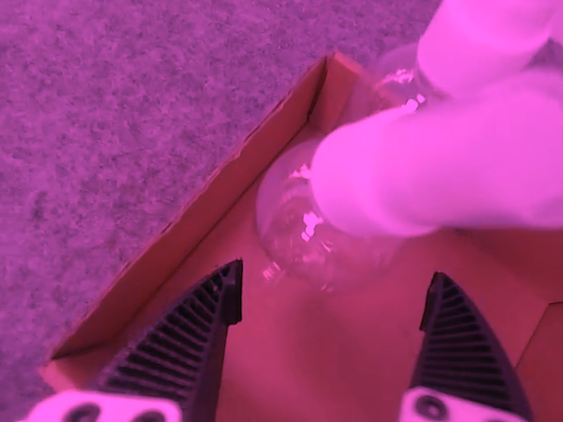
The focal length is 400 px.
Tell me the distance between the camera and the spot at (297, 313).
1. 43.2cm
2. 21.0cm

2

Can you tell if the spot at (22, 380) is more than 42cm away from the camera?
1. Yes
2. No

2

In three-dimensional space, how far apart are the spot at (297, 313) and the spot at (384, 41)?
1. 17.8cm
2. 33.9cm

1

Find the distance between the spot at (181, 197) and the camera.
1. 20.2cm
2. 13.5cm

1

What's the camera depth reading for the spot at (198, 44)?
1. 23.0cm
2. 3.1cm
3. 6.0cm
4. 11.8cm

1

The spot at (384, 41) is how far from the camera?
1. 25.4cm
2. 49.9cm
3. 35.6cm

1

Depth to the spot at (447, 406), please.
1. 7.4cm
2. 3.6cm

1

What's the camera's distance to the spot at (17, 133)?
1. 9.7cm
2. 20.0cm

2

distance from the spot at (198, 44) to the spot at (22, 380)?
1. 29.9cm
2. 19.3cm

2

